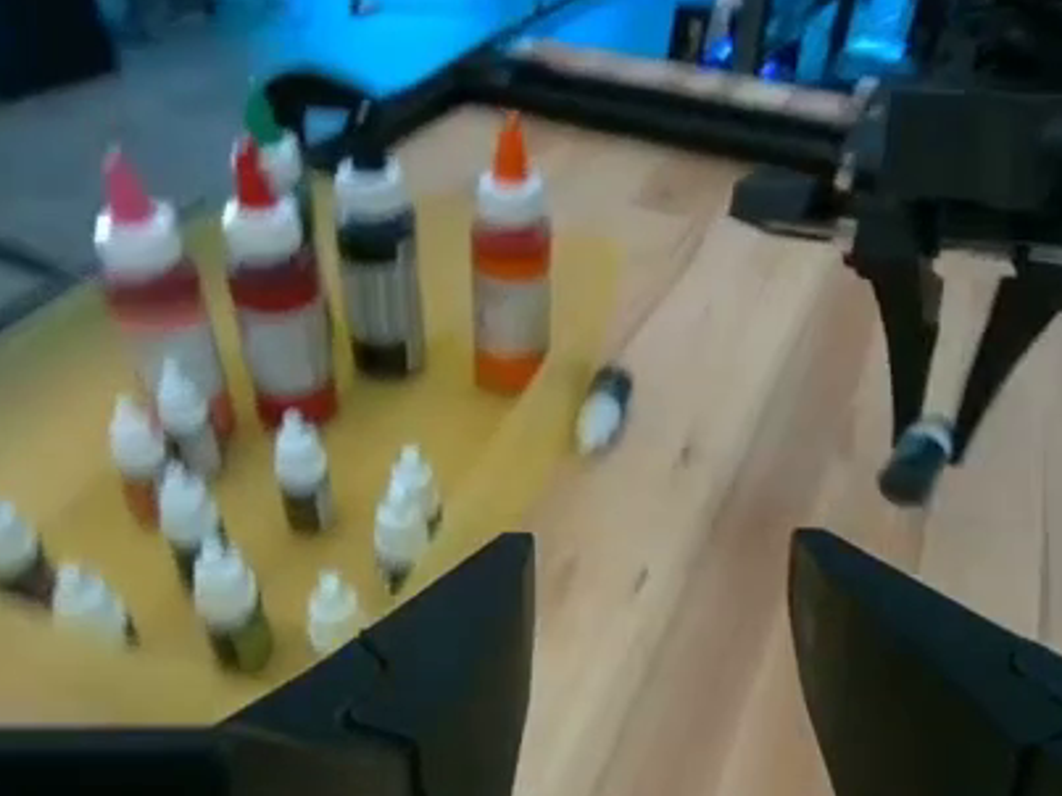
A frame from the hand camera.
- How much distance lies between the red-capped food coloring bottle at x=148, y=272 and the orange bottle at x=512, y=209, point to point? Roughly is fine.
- Approximately 136 millimetres.
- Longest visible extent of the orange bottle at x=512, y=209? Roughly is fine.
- Approximately 121 millimetres.
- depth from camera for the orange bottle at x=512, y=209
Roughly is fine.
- Approximately 341 millimetres.
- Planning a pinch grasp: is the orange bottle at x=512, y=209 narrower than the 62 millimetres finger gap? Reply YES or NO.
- YES.
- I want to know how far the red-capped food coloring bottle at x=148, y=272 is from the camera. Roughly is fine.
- Approximately 307 millimetres.
